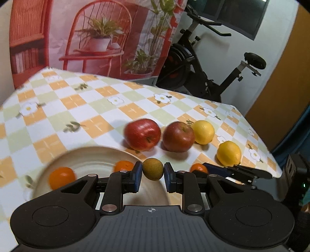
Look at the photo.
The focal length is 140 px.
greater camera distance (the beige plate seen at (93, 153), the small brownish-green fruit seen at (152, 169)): the beige plate
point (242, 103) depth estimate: 127.8 cm
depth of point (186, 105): 47.9 cm
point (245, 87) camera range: 119.5 cm
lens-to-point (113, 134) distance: 29.0 cm
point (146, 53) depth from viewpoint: 105.1 cm
